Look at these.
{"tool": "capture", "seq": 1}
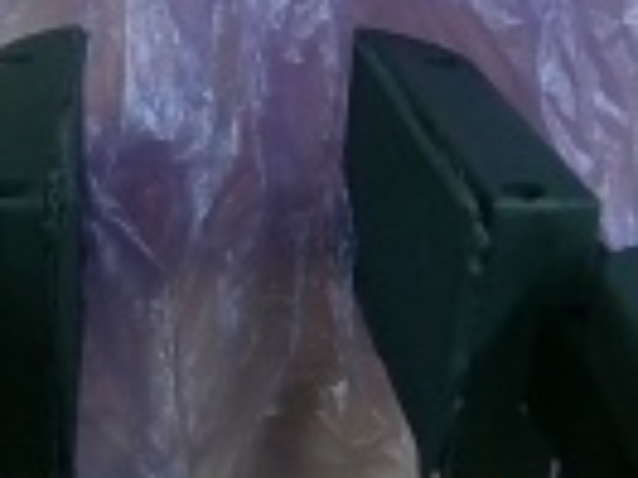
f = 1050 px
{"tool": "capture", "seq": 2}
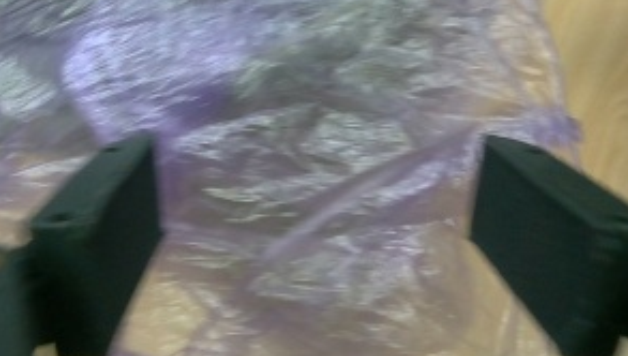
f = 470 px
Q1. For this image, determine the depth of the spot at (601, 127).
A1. roughly 31.4 cm

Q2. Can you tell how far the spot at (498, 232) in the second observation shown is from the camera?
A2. roughly 9.5 cm

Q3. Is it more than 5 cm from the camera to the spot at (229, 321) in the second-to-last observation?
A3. yep

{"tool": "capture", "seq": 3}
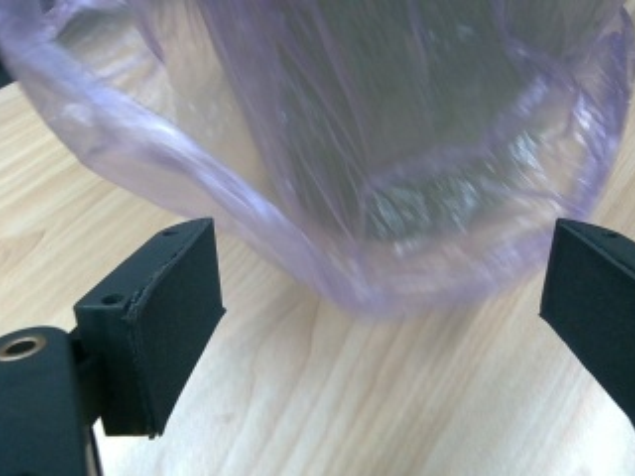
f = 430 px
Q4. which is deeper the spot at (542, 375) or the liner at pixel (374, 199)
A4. the liner at pixel (374, 199)

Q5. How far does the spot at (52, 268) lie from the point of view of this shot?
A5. roughly 24.4 cm

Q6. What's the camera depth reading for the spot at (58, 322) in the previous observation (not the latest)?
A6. roughly 7.2 cm

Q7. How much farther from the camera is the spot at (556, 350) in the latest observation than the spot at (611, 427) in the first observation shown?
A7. 10.6 cm

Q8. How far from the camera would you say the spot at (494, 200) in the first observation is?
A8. roughly 7.7 cm

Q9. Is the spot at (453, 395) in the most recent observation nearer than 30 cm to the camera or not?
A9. yep

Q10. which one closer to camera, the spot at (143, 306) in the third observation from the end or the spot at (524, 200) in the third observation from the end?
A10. the spot at (524, 200) in the third observation from the end

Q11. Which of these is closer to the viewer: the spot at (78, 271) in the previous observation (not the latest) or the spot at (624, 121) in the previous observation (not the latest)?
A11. the spot at (78, 271) in the previous observation (not the latest)

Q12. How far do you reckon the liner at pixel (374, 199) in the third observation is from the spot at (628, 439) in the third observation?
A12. roughly 14.6 cm

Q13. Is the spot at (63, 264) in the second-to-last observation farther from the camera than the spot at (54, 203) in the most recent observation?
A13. nope

